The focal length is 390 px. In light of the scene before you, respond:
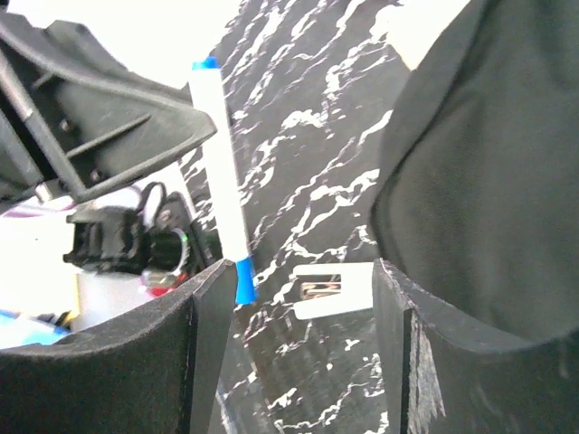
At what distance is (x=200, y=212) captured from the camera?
577mm

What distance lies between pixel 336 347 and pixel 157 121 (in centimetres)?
27.1

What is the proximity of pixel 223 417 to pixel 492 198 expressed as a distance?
39.4 centimetres

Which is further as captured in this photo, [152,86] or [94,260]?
[94,260]

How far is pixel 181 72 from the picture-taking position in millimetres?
690

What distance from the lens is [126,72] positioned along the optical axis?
234 mm

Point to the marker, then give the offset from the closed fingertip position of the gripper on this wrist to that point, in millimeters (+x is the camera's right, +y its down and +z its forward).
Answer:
[219, 181], offset (-43, -39, 71)

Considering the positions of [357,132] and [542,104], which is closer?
[542,104]

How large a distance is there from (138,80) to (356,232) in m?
0.236

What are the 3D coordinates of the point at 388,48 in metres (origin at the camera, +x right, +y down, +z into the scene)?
(0.102, -0.173, 0.394)

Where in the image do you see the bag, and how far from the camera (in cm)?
(554,163), 23.3 cm

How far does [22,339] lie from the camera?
74.6 centimetres

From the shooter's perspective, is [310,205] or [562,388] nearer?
[562,388]

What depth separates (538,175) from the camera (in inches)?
9.39

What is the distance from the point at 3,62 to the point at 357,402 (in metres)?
0.352

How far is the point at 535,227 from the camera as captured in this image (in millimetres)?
232

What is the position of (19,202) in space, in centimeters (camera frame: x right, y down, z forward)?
(-17.6, -1.0, 27.0)

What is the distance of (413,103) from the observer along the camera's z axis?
284 mm

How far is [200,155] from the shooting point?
60.0 centimetres
